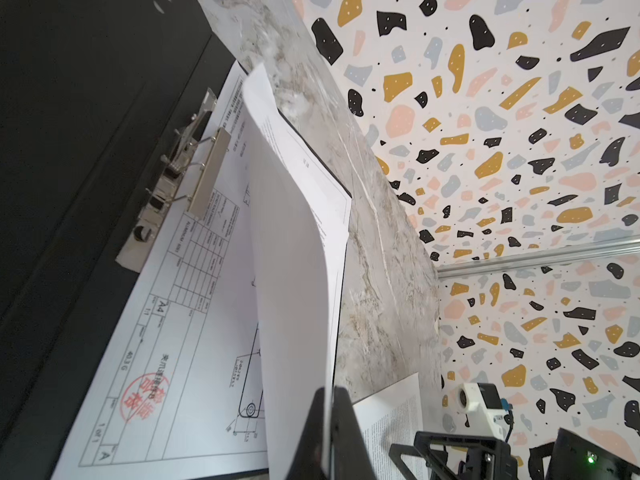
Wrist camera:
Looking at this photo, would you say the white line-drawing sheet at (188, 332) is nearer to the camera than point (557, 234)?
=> yes
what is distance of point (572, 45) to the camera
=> 37.2 cm
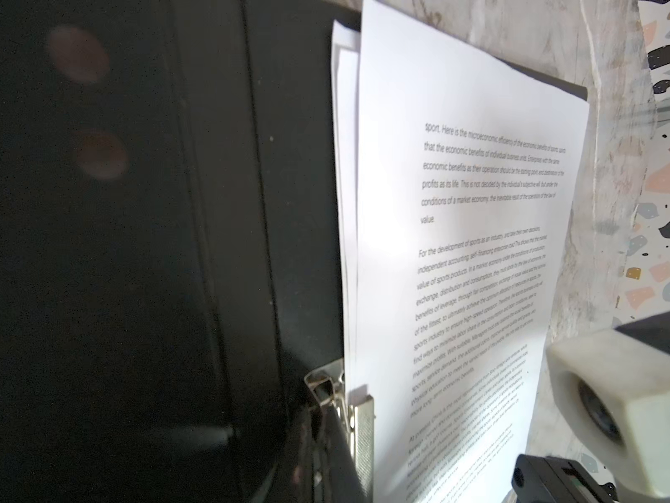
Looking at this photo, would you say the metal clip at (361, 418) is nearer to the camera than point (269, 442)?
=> no
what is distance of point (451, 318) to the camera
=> 14.7 cm
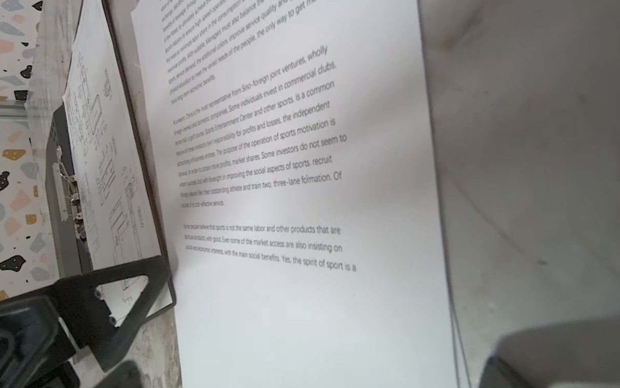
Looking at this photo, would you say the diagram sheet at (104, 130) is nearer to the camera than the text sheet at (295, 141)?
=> no
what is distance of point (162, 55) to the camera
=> 22.9 cm
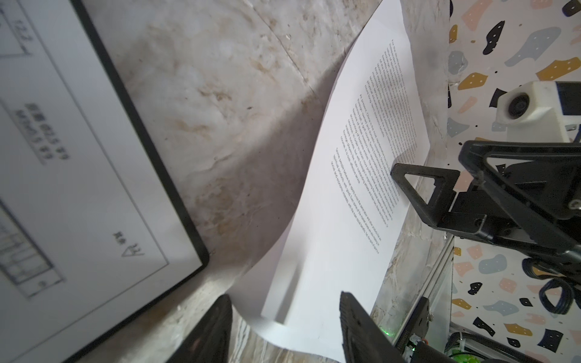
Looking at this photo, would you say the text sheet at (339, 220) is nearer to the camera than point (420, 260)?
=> yes
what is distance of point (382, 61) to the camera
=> 20.5 cm
